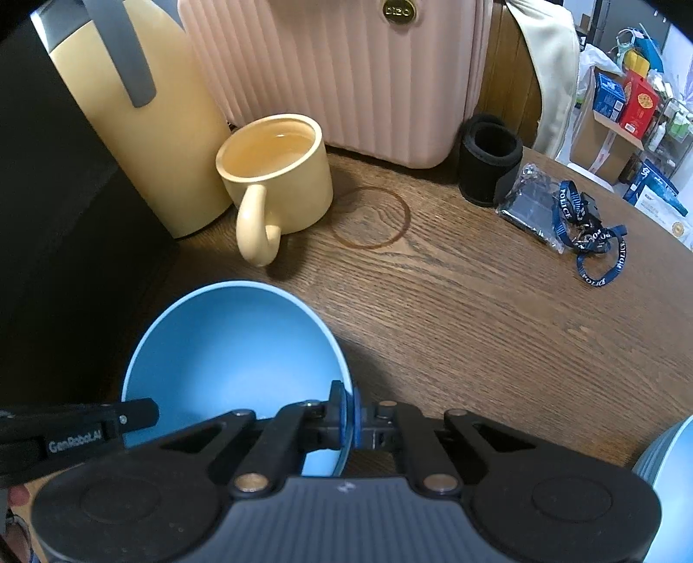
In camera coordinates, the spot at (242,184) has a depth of 23 centimetres.
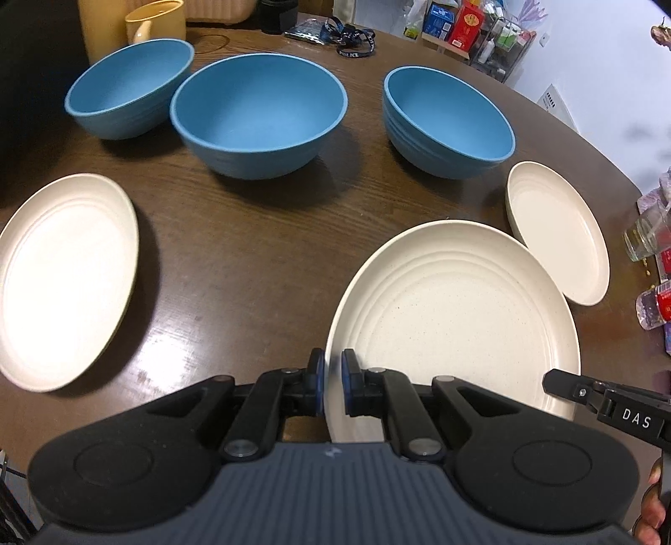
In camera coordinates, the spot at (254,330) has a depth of 23 centimetres.
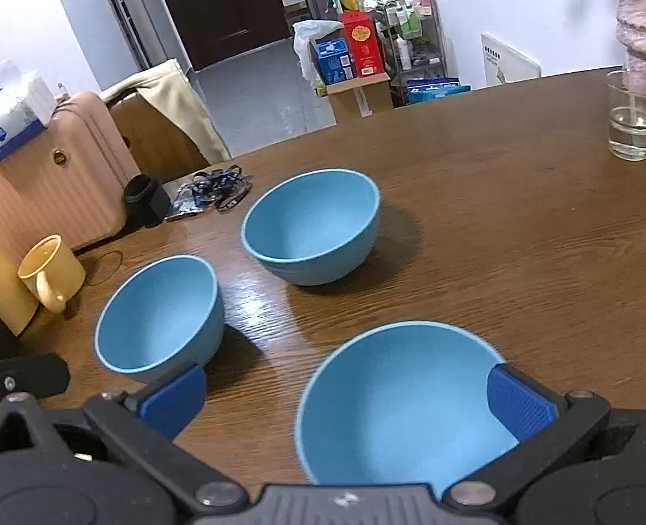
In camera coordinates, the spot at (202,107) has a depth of 84 centimetres.
